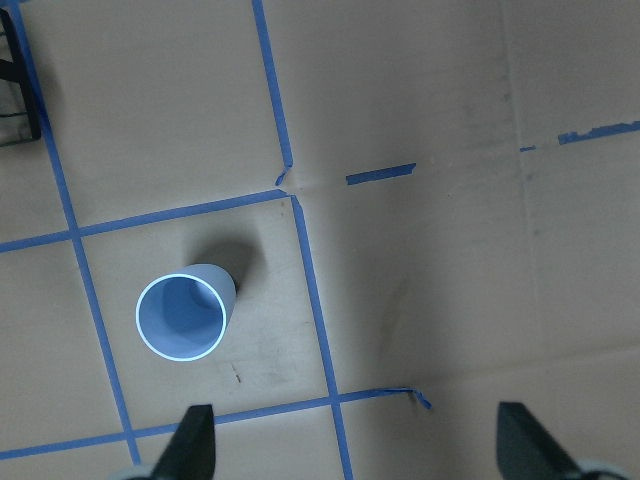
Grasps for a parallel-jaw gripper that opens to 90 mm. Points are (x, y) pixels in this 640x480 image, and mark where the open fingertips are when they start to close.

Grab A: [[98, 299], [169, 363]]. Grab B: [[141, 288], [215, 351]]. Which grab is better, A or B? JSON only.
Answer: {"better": "B", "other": "slips"}

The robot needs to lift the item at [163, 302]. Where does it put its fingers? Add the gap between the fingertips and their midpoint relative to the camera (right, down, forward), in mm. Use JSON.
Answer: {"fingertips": [[150, 277], [223, 343]], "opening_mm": 90, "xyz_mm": [-126, 66, 426]}

